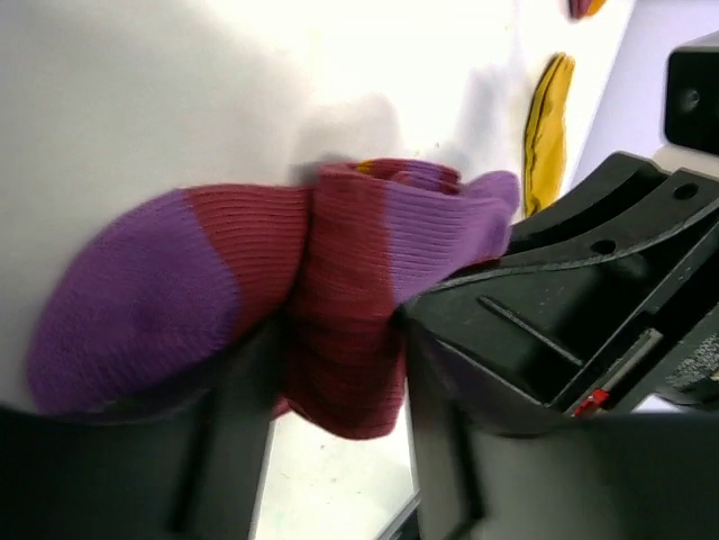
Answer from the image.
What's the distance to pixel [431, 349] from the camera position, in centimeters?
Approximately 11.0 centimeters.

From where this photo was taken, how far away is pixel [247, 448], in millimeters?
The camera is 107 millimeters from pixel [247, 448].

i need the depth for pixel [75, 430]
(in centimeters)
Around 4.3 centimeters.

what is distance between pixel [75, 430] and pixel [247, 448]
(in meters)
approx 0.069 meters

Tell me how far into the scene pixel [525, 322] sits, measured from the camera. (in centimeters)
Around 16.2 centimeters.

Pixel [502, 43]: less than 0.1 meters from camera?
no

